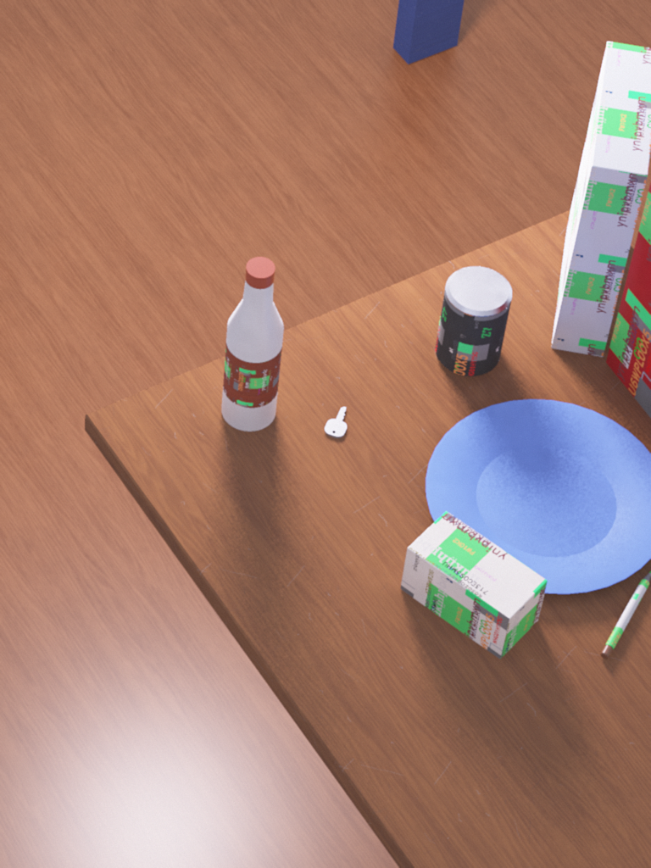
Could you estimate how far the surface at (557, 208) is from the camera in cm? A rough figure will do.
432 cm
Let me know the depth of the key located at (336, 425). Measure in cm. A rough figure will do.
278 cm
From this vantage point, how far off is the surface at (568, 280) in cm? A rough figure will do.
279 cm
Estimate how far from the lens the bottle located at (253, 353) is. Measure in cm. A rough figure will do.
267 cm
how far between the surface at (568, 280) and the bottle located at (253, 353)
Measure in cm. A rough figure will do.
38 cm
